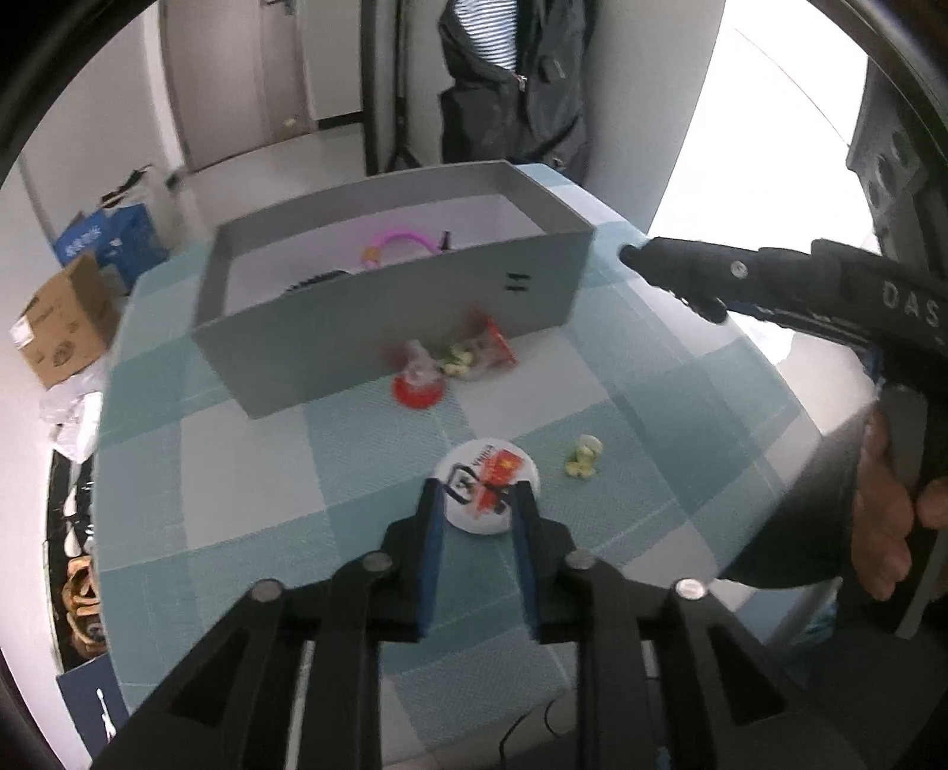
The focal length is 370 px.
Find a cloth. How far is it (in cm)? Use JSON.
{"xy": [212, 501], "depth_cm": 13.0}
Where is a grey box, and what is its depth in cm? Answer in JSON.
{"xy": [281, 349], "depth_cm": 13.2}
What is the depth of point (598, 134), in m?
0.380
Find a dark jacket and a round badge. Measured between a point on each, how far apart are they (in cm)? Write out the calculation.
Dark jacket: pixel (525, 116), depth ≈ 35.3 cm
Round badge: pixel (479, 474), depth ≈ 13.2 cm
Gap in the image plane ≈ 39.5 cm
Depth gap = 35.3 − 13.2 = 22.1 cm
Total distance = √(gap in the image plane² + depth gap²) = √(39.5² + 22.1²) = 45.3 cm
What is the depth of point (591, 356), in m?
0.189
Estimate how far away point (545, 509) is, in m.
0.142
